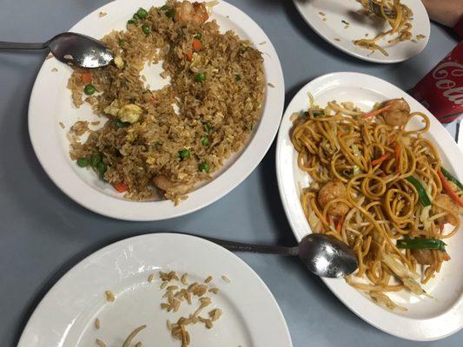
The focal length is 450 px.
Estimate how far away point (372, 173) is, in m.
0.529
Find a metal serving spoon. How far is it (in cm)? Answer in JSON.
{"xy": [309, 254], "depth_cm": 45.5}
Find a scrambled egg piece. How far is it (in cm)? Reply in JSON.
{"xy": [124, 112], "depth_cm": 47.2}
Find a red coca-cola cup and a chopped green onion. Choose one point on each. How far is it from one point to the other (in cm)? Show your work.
Red coca-cola cup: pixel (443, 87), depth ≈ 54.9 cm
Chopped green onion: pixel (421, 244), depth ≈ 49.0 cm
Offset across the image ≈ 18.9 cm
Depth offset = 54.9 − 49.0 = 5.9 cm
Distance = √(offset across the image² + depth offset²) = √(18.9² + 5.9²) = 19.8 cm
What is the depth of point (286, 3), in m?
0.635
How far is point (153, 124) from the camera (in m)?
0.475
